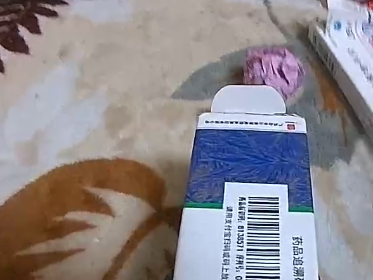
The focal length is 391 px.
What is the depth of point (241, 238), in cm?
9.5
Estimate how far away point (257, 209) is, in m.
0.100
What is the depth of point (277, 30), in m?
0.225
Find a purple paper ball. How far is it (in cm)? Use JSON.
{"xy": [274, 70], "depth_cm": 17.5}
